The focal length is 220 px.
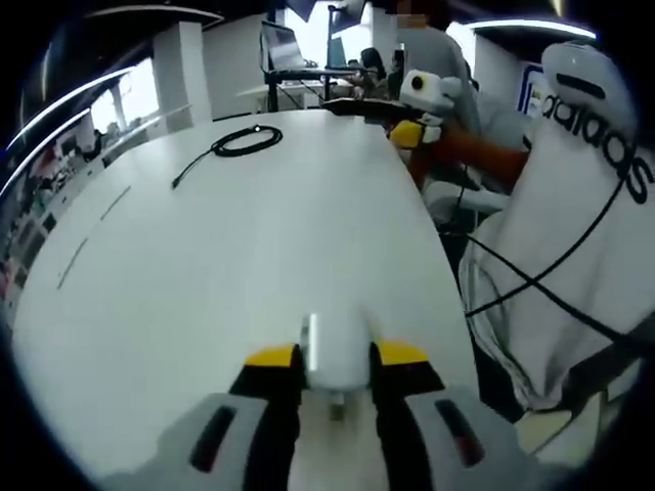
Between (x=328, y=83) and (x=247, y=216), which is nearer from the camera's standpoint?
(x=247, y=216)

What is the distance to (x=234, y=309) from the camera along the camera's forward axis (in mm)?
146

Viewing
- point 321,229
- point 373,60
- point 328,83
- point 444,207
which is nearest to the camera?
point 321,229

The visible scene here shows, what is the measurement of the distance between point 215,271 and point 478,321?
33.7cm

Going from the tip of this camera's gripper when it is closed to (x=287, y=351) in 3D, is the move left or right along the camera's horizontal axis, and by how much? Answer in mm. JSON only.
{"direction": "left", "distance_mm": 19}

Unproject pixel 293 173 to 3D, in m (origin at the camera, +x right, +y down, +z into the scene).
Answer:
(-0.054, -0.099, 0.287)

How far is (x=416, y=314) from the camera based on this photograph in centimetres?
14.3

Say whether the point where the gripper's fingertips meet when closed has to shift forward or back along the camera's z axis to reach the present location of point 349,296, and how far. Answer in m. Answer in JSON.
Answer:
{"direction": "forward", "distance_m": 0.032}

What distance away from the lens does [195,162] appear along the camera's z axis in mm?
352

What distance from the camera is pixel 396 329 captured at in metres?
0.136

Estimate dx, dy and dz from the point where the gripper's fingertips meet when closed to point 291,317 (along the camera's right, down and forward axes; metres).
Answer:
(-0.026, 0.001, 0.020)

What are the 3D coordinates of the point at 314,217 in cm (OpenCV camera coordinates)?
(-1.7, -2.7, 21.9)

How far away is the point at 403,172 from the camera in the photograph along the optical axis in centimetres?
29.2

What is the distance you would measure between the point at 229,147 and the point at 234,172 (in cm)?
14.1

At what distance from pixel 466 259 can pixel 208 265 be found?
39.2cm

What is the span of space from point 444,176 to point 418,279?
44.4cm

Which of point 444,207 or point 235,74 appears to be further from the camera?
point 235,74

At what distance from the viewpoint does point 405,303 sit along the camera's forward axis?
15.0 centimetres

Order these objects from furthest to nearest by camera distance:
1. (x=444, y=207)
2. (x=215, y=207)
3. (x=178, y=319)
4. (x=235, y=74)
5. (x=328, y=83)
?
(x=235, y=74), (x=328, y=83), (x=444, y=207), (x=215, y=207), (x=178, y=319)

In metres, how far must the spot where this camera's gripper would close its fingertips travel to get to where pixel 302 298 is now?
0.038

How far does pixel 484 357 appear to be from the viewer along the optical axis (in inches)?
8.28

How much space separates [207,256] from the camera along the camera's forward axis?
0.598 feet

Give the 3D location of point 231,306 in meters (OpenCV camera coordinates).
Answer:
(-0.077, 0.048, 0.148)

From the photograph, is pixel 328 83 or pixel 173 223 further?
pixel 328 83

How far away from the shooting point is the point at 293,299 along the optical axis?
0.154m

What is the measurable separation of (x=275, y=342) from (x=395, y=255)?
0.397ft

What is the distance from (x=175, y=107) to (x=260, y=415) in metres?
4.700
